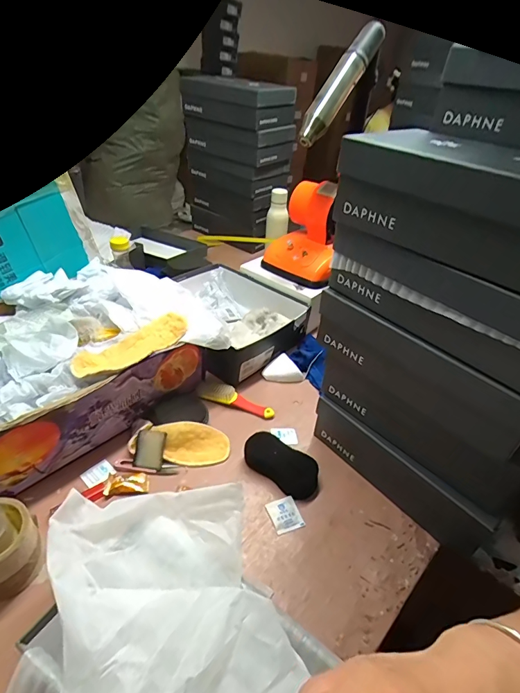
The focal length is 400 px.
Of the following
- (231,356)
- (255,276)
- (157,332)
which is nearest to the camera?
(157,332)

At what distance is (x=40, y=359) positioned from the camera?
592 mm

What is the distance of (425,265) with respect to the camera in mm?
446

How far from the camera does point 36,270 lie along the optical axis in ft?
2.46

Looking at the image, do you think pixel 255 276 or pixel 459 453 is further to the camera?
pixel 255 276

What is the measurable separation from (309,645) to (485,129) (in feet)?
1.96

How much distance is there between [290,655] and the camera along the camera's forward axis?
1.180 ft

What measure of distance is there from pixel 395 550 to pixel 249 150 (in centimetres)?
101.3

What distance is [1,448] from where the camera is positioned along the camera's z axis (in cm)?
52.2

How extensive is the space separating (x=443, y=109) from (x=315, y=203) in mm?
416

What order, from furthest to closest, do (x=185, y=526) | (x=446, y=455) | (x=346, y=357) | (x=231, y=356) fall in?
(x=231, y=356), (x=346, y=357), (x=446, y=455), (x=185, y=526)

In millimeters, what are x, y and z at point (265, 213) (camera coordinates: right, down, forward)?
(16, -401, 1195)

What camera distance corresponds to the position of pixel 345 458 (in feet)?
2.23

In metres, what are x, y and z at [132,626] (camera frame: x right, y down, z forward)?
(-0.117, 0.255, 0.362)

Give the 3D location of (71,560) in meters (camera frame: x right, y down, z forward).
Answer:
(-0.192, 0.219, 0.405)

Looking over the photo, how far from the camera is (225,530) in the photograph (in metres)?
0.45

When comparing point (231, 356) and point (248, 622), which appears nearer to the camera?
point (248, 622)

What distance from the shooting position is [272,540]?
564 mm

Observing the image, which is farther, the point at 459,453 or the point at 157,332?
the point at 157,332

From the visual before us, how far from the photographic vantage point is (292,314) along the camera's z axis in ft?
3.12

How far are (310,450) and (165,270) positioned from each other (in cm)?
60.8

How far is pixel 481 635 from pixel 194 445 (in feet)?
1.60

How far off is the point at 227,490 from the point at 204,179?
108.9 centimetres
